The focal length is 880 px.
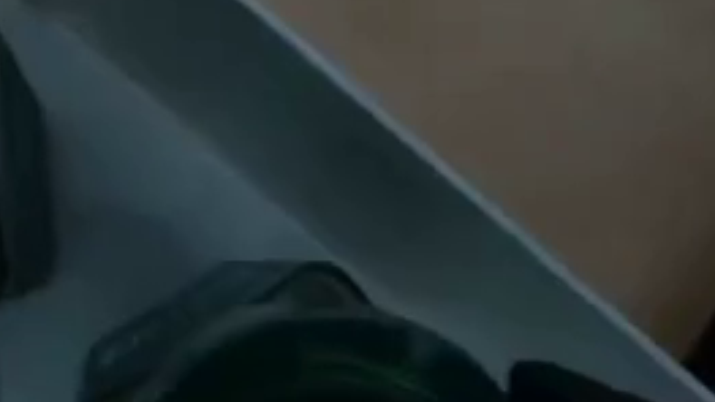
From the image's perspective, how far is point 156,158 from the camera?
0.19 metres

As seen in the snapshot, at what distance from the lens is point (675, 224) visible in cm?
22.3

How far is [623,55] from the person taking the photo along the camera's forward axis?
222 millimetres

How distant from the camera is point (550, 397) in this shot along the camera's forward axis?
10.0 cm

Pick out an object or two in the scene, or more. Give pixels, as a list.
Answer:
- white tray (449, 205)

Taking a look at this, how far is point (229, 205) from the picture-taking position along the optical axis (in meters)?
0.19

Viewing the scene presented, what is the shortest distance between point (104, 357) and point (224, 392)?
0.10 m

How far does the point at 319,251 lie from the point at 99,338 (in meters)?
0.05

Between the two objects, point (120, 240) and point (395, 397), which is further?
point (120, 240)

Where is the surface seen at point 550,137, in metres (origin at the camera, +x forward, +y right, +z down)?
(0.216, 0.043, -0.014)

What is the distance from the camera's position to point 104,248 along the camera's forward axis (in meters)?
0.19

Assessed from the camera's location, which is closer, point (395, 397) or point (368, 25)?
point (395, 397)

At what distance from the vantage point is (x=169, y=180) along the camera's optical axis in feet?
0.62

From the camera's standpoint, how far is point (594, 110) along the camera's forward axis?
0.22m

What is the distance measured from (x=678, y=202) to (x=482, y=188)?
0.154 ft

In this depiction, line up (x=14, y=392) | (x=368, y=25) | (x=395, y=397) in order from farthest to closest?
1. (x=368, y=25)
2. (x=14, y=392)
3. (x=395, y=397)

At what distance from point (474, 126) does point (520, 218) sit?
0.02 metres

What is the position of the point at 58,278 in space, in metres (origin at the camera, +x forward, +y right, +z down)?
(0.184, -0.065, 0.017)
